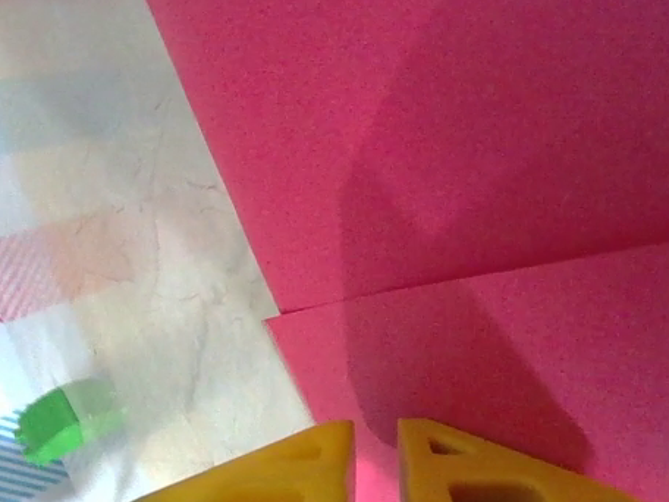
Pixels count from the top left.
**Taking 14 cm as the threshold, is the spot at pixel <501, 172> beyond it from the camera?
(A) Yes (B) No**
B

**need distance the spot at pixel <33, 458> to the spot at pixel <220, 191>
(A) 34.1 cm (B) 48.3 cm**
A

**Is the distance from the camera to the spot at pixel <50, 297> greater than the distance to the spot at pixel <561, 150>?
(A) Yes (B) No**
A

